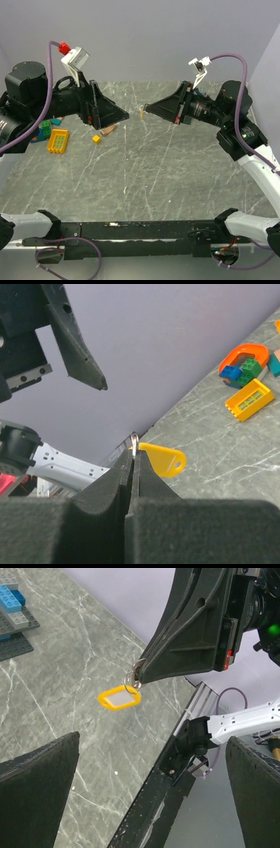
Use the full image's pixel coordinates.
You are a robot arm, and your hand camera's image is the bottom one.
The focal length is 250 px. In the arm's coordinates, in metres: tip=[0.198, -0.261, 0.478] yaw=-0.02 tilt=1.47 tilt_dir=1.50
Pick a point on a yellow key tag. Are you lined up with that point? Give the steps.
Yellow key tag: at (119, 697)
Spot straight below the gripper: (42, 827)
Error right in the image ≈ -0.005 m (measured parallel to the ground, though from here the point appears right of the landing spot)
Error up in the image ≈ 0.061 m
Image right, in the arm's axes = (cos(yaw), sin(yaw)) = (cos(-0.02), sin(-0.02)) = (1.000, -0.020)
Image up, in the arm's axes = (-sin(yaw), cos(yaw)) = (0.020, 1.000)
Move = error right * image right + error up * image up = -0.005 * (1.000, -0.020) + 0.061 * (0.020, 1.000) = (-0.004, 0.061) m
Goal = tip + move = (0.198, -0.261) + (-0.004, 0.061) = (0.194, -0.200) m
Distance to move = sqrt((-0.004)^2 + 0.061^2) = 0.061 m
Lined up (within 0.02 m)? 0.061 >= 0.02, so no
